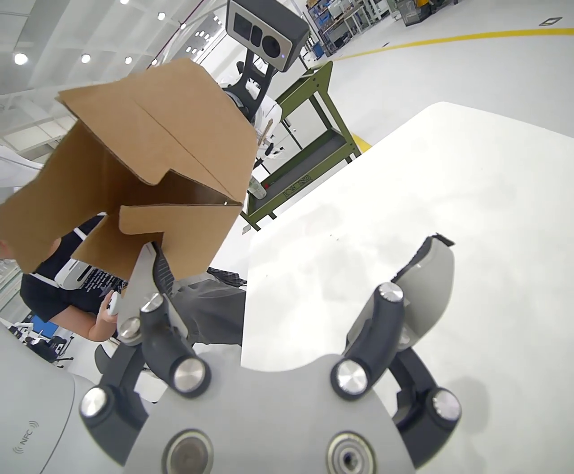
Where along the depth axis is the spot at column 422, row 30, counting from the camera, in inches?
about 98.6in
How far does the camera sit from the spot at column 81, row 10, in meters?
about 3.140m
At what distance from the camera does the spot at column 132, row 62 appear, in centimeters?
about 499.7cm
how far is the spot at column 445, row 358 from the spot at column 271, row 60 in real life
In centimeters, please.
about 33.5cm
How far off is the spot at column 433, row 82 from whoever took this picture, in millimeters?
about 1618mm
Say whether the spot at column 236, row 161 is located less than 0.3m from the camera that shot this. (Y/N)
Y
